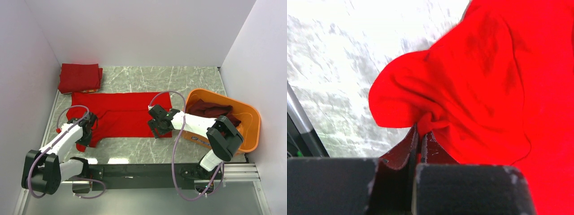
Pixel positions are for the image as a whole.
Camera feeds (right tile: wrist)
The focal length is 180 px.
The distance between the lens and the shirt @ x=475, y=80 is 14.2 centimeters.
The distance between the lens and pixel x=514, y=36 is 13.1 centimeters.
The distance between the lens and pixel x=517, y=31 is 13.0 centimeters.
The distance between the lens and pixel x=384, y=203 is 4.6 centimeters.
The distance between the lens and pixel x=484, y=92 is 14.5 centimeters.
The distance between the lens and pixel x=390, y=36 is 13.4 centimeters.
